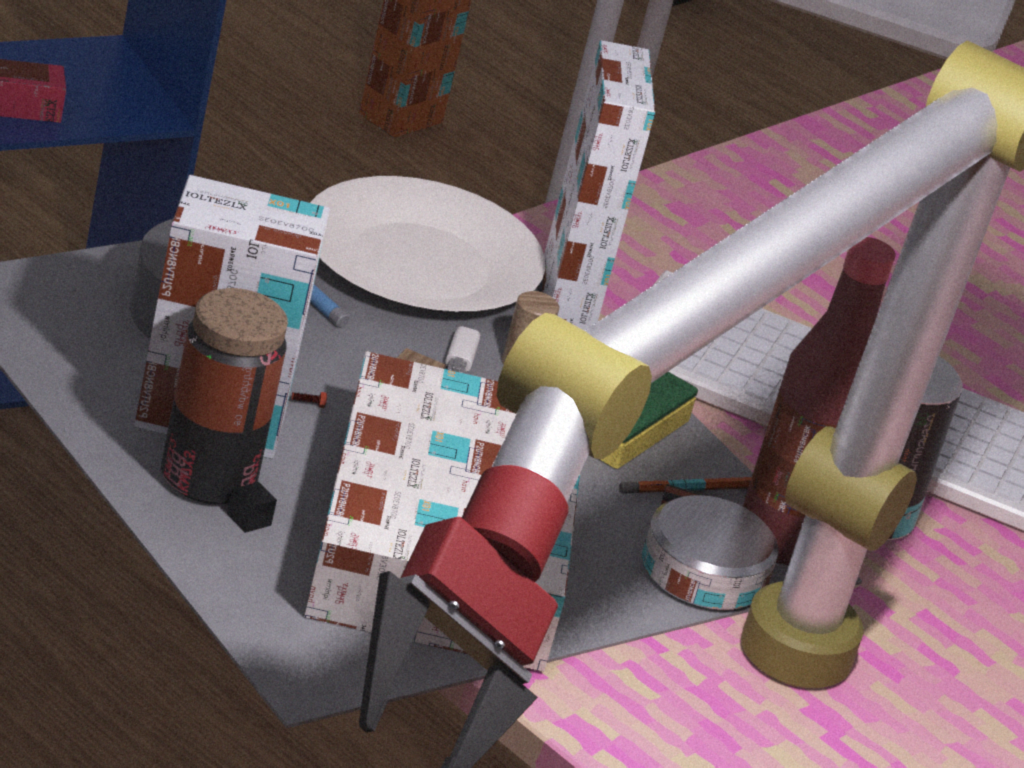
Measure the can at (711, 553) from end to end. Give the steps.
Physical span ≈ 8.3 cm
Opposite edges: (648, 533), (771, 572)
Span in the image = √((771 - 648)² + (572 - 533)²) = 129 px
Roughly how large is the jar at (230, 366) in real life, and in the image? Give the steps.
Physical span ≈ 13.9 cm
Opposite edges: (202, 501), (247, 290)
Span in the image = √((247 - 202)² + (501 - 290)²) = 216 px
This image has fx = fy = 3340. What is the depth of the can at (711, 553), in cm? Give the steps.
Distance = focal length × physical span / span in the image = 3340 × 8.3 / 129 = 214.9 cm
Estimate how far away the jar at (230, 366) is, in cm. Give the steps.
Distance = focal length × physical span / span in the image = 3340 × 13.9 / 216 = 214.9 cm
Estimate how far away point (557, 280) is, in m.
2.36
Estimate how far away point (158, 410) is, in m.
2.17
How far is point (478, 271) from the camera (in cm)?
242.8
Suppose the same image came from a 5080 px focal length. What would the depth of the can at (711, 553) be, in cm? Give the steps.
Distance = focal length × physical span / span in the image = 5080 × 8.3 / 129 = 326.9 cm
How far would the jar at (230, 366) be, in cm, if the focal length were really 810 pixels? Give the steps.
Distance = focal length × physical span / span in the image = 810 × 13.9 / 216 = 52.1 cm
